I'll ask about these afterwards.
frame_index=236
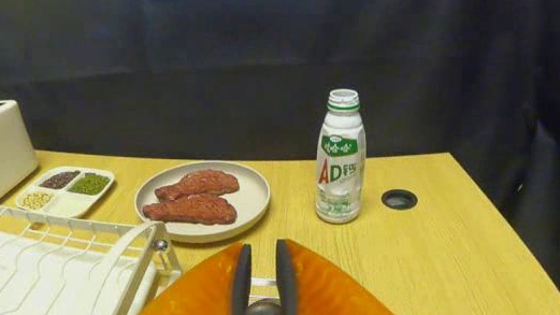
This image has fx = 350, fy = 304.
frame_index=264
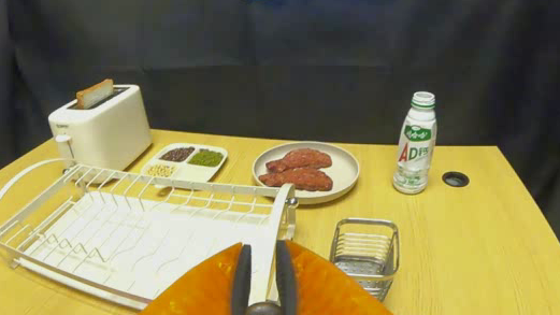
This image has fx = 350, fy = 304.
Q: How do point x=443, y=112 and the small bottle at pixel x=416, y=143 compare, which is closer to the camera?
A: The small bottle at pixel x=416, y=143 is closer to the camera.
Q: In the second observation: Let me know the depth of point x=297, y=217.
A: That's 0.564 m.
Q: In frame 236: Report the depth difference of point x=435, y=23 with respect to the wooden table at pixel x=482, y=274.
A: Looks like 0.198 m.
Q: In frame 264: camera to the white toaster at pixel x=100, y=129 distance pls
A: It's roughly 0.614 m from the lens.
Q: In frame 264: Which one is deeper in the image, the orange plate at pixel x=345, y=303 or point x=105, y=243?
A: Farther: point x=105, y=243
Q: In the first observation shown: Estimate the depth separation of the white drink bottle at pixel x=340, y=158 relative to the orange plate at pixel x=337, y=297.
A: Roughly 0.308 m.
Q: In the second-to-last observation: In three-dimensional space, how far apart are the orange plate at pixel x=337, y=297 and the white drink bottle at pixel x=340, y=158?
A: About 0.316 m apart.
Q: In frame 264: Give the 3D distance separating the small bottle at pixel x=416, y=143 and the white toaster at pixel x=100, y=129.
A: roughly 0.571 m
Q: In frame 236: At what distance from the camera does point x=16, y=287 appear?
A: 0.307 m from the camera.
